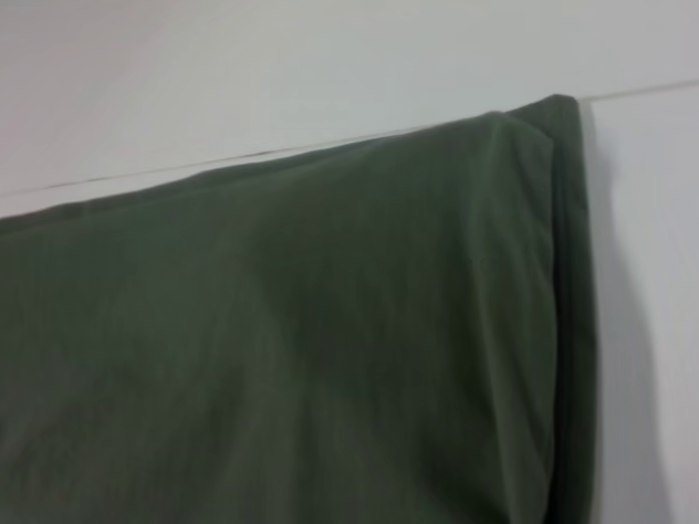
What's the camera depth reading for point (510, 506) in millimeters? -> 215
What's the camera depth reading for point (201, 125) in millimeters? -> 394
What's the camera depth reading for point (194, 87) in millimeters? -> 420
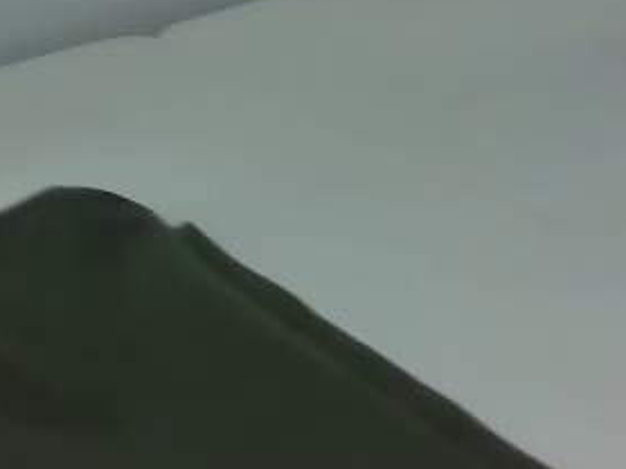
What's the camera depth reading for point (291, 242) in millimeters? -> 614
What's the camera depth reading for point (575, 278) in millimeters? -> 566
What's the camera depth reading for point (523, 235) in millimeters? -> 603
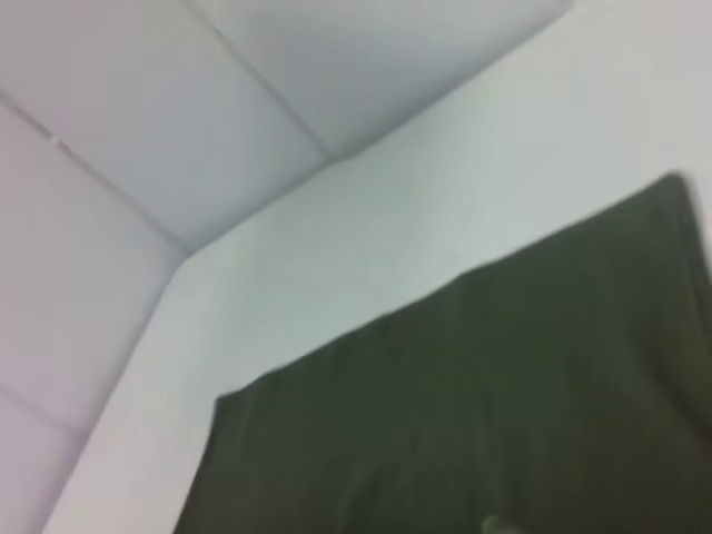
What's the camera depth reading for point (610, 219) in millimeters? -> 506
What's the camera depth reading for point (295, 416) in millimeters? -> 628
What's the camera depth reading for point (116, 199) in millimeters? -> 1108
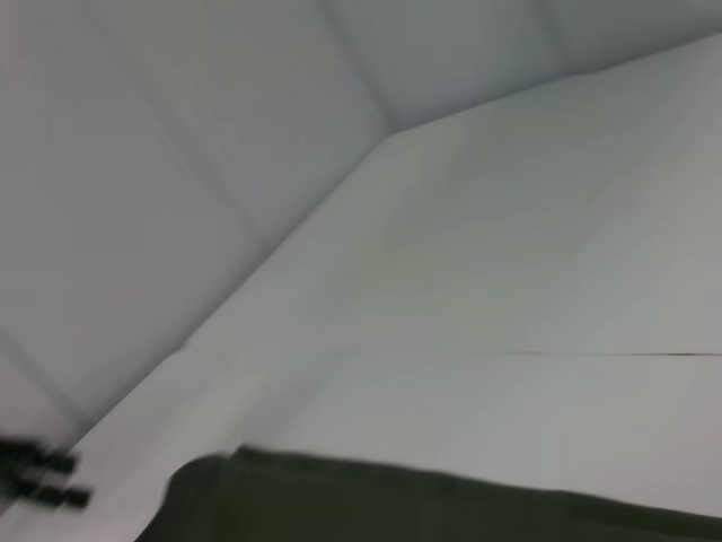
What's the camera depth reading for point (292, 440) in millimeters? -> 602
What's the camera depth reading for point (438, 111) in millimeters? -> 1186
What's the camera depth reading for point (592, 430) in millimeters? -> 428
